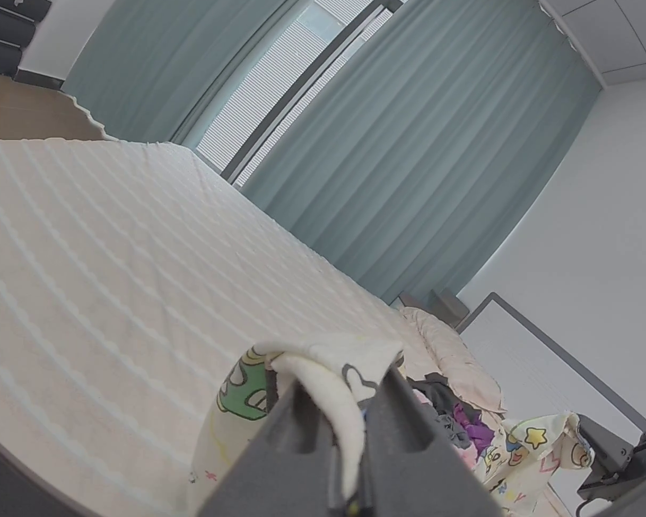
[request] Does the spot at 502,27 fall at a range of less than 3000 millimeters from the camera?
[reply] Yes
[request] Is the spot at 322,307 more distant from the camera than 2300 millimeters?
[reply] No
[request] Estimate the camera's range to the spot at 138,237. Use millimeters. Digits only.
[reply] 578
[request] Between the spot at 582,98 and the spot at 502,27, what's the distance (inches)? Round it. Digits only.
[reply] 37
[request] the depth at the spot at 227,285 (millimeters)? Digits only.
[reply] 709
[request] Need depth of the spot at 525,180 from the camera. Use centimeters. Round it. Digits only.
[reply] 164
